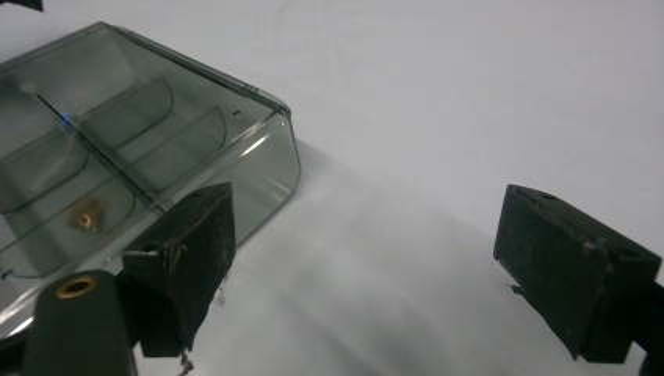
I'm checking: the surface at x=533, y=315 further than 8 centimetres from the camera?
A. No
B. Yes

B

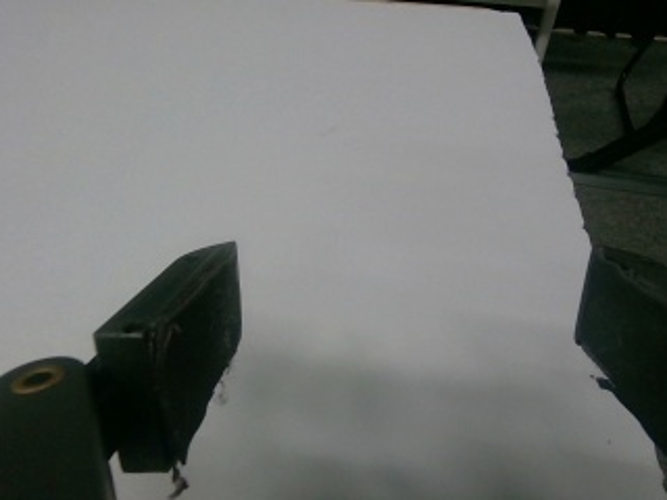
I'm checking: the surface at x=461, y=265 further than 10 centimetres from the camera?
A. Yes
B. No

A

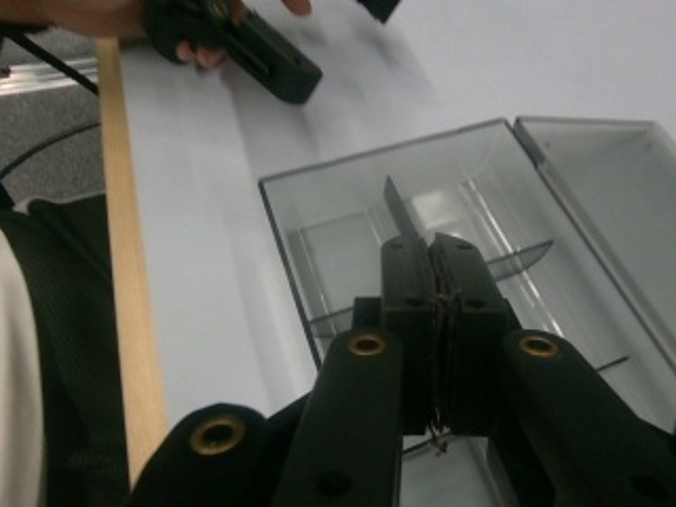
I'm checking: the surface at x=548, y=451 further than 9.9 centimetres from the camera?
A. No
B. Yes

A

